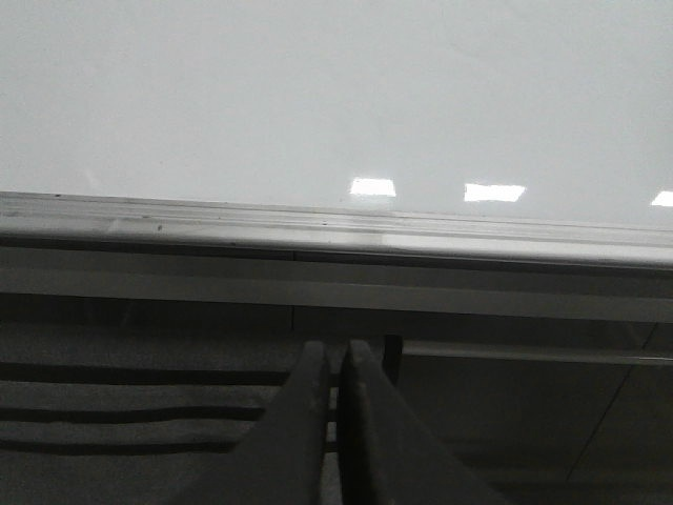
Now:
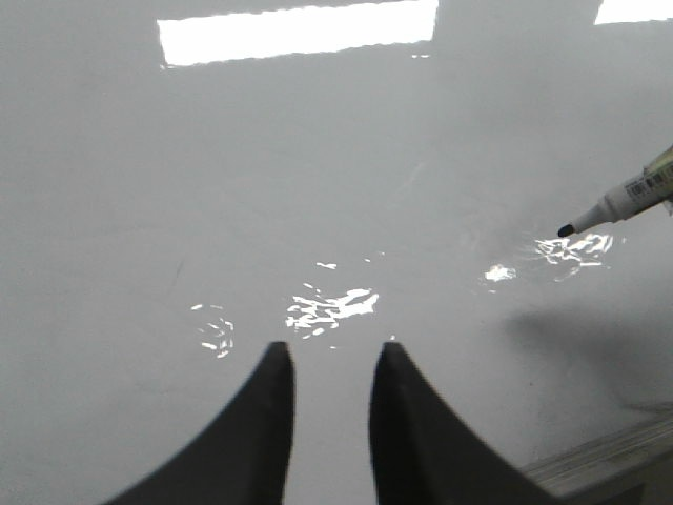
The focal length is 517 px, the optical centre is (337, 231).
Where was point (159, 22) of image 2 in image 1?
out of view
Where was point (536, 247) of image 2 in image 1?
out of view
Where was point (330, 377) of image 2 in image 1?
[624, 93]
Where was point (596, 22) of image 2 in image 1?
out of view
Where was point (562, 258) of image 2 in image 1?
out of view
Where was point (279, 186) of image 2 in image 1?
out of view
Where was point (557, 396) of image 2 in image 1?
out of view
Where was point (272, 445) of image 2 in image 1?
on the gripper
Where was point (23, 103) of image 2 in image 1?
out of view
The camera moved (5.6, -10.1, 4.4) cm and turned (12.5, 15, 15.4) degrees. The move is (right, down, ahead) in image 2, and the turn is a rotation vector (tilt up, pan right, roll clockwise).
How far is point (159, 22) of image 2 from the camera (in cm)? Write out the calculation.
Same point in image 1: out of view, so can't triangulate
Depth ≈ 26.0 cm
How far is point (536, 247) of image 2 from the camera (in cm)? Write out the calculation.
Same point in image 1: out of view, so can't triangulate
Depth ≈ 29.2 cm
